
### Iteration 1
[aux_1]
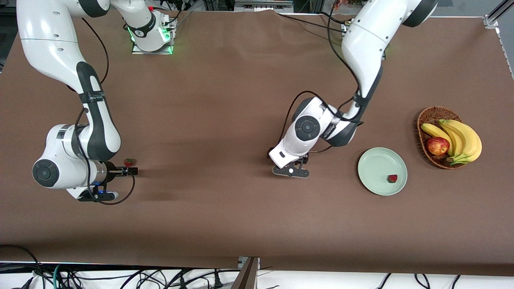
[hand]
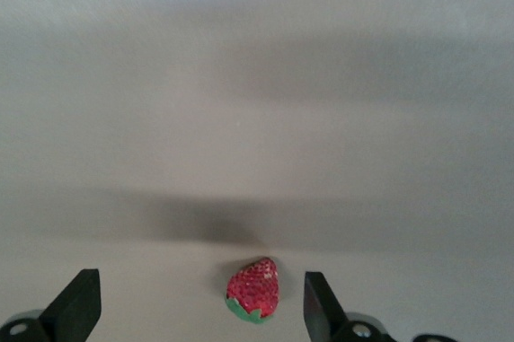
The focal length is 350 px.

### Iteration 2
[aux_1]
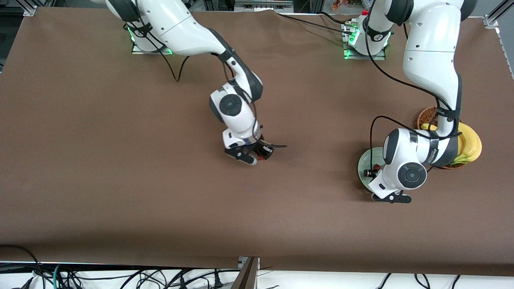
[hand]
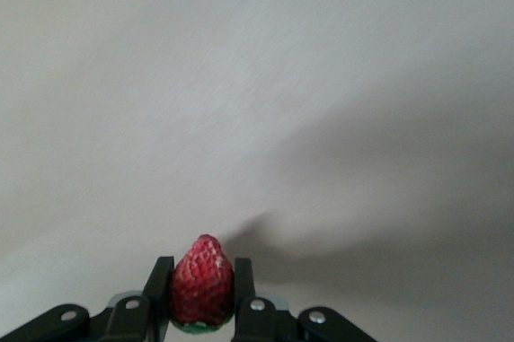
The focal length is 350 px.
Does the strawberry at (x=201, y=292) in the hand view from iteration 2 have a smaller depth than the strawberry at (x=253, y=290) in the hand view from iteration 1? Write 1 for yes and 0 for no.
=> 1
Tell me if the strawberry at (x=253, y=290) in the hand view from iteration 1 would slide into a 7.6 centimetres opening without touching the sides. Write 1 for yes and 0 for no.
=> 1
